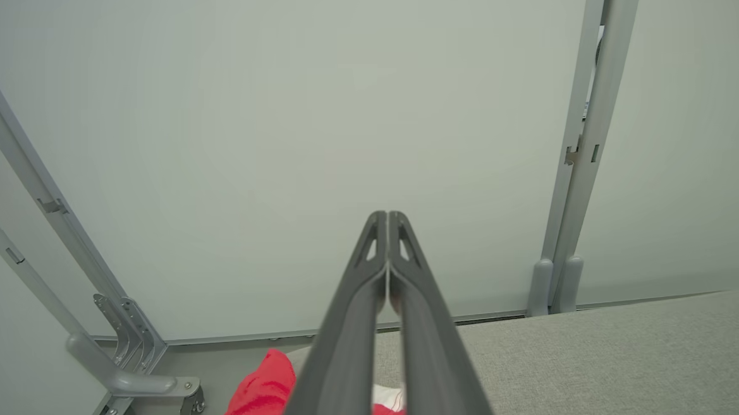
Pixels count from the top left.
Give the depth of pixel (308, 314) relative to the camera. I need it in inches. Answer in a sentence.
Relative to the camera, pixel (308, 314) sits at a depth of 30.0 in.
From where the camera sits, does pixel (453, 5) lie nearer than pixel (684, 380)? (yes/no)
No.
What's the depth to pixel (175, 21), in inches? Answer in a sentence.
The range from the camera to pixel (175, 21) is 17.9 in.
What's the range from the camera to pixel (168, 61), in inches? Answer in a sentence.
The distance from the camera to pixel (168, 61) is 19.1 in.
Depth to pixel (363, 69), please. I need it in inches. Answer in a sentence.
The range from the camera to pixel (363, 69) is 19.2 in.
